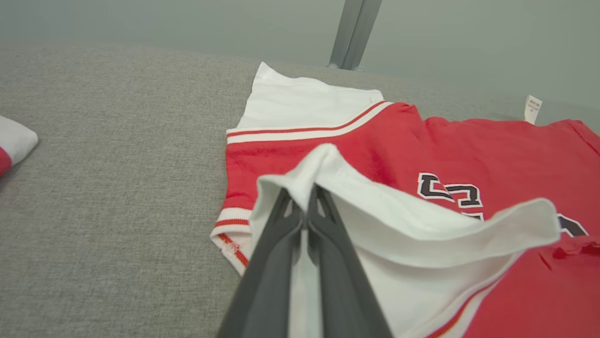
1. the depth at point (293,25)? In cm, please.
approx. 58.1 centimetres
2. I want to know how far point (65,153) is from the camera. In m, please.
approx. 0.176 metres
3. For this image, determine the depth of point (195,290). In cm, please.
approx. 13.7 centimetres
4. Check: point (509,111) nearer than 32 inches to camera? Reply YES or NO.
YES
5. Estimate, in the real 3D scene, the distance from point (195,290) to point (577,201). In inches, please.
approx. 12.5 inches
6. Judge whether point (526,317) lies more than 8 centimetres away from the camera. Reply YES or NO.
YES
